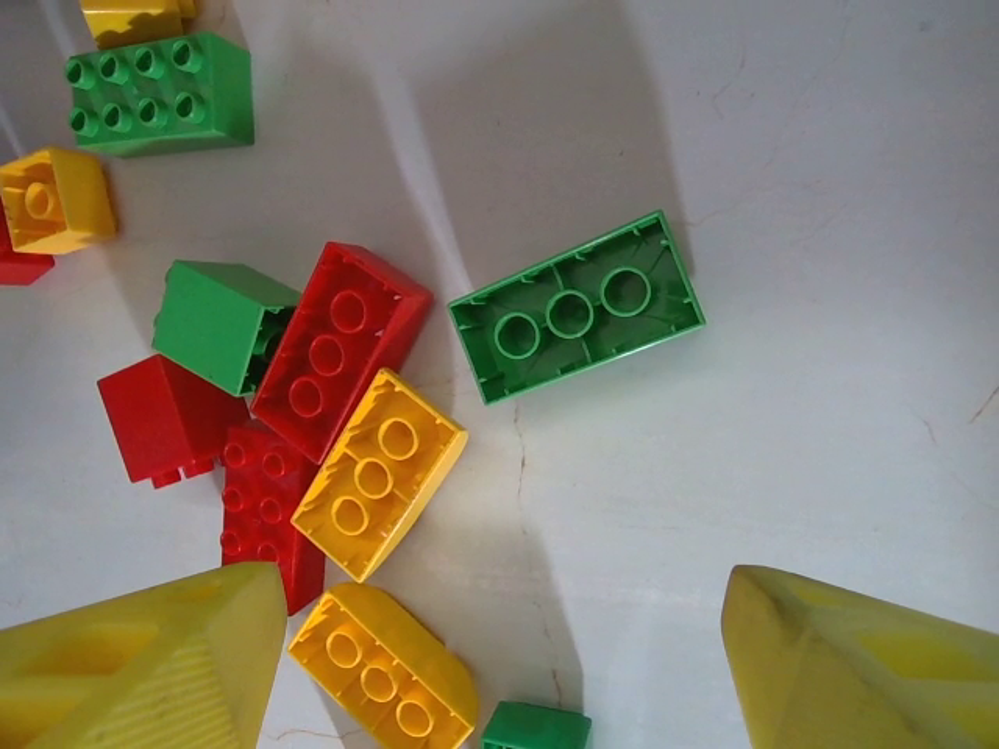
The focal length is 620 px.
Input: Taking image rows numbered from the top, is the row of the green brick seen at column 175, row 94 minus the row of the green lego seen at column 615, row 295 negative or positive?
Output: negative
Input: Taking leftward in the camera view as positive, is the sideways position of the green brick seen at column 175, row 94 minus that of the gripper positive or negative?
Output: positive
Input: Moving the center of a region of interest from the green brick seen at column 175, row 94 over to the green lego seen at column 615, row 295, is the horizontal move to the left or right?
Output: right
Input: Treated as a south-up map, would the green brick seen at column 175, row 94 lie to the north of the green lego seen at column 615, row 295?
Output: no
